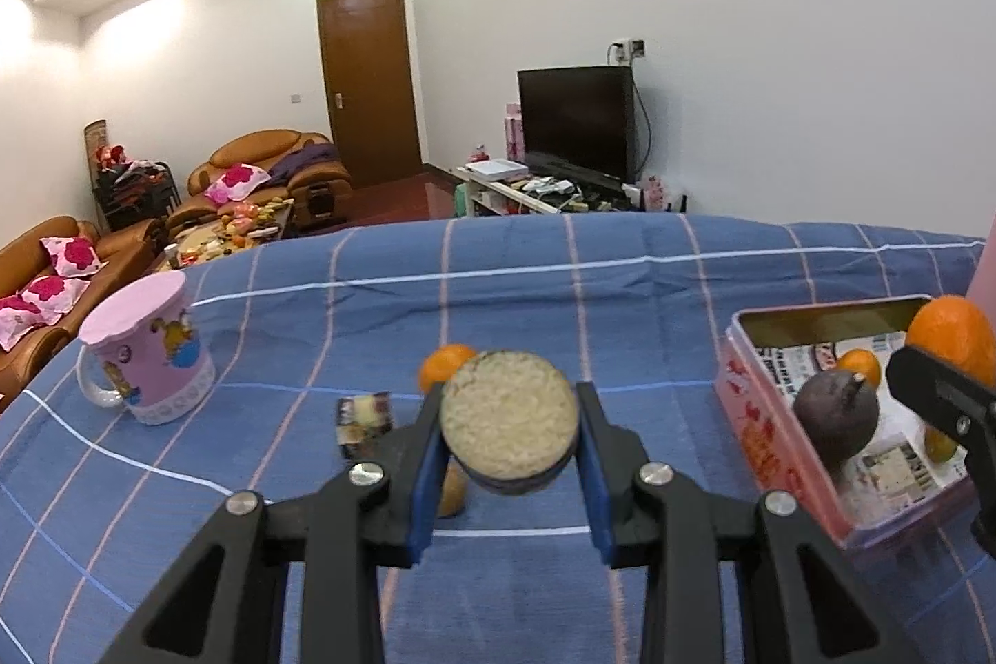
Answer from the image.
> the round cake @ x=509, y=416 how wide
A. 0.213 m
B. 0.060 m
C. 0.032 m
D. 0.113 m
C. 0.032 m
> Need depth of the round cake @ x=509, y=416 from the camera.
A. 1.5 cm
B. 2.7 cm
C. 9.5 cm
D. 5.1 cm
C. 9.5 cm
